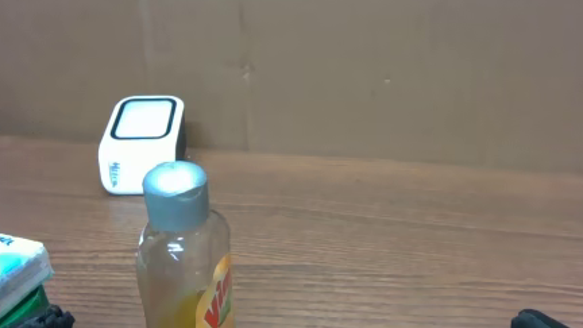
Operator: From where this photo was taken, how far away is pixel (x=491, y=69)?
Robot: From the viewpoint of this photo, pixel (x=491, y=69) is 55.5 cm away.
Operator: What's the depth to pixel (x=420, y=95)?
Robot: Pixel (x=420, y=95) is at a depth of 58.4 cm.
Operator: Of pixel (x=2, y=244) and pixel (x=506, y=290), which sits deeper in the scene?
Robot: Comparing pixel (x=506, y=290) and pixel (x=2, y=244), the more distant object is pixel (x=506, y=290).
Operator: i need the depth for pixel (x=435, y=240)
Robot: The camera sees pixel (x=435, y=240) at a depth of 44.2 cm.
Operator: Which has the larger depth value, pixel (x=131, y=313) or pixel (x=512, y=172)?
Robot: Of pixel (x=131, y=313) and pixel (x=512, y=172), the one with the larger depth is pixel (x=512, y=172).
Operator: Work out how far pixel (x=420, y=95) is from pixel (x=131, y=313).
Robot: The 3D distance between pixel (x=420, y=95) and pixel (x=131, y=313) comes to 43.6 cm.
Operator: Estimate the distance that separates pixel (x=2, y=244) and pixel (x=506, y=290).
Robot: Straight-line distance, pixel (x=2, y=244) to pixel (x=506, y=290): 37.7 cm.
